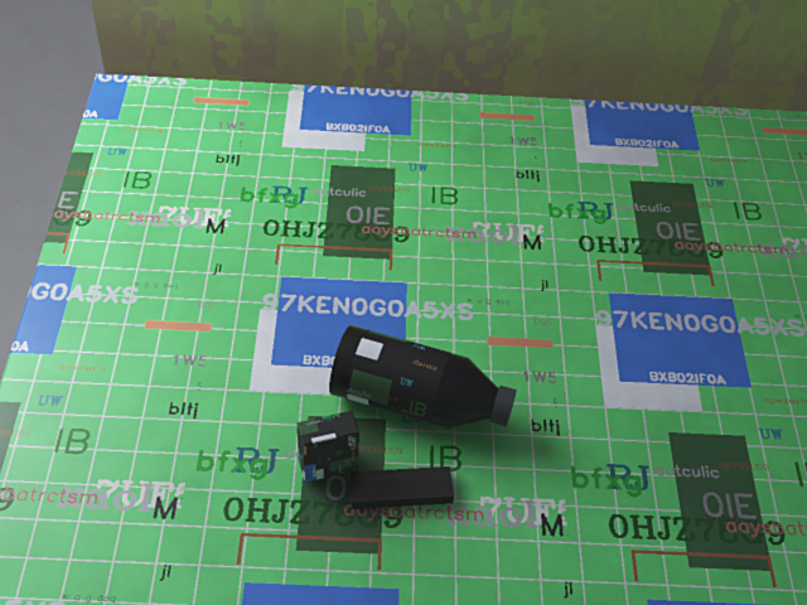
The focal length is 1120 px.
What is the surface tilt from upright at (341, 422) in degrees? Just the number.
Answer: 90
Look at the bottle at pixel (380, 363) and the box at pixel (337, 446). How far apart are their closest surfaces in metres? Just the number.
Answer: 0.029
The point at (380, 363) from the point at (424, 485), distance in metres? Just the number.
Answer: 0.098
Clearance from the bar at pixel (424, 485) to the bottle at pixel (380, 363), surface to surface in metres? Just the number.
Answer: 0.030
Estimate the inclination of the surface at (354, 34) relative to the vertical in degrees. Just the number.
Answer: 0
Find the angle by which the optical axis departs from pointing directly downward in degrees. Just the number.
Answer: 40
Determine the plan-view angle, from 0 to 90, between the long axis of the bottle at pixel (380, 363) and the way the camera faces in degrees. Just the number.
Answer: 76
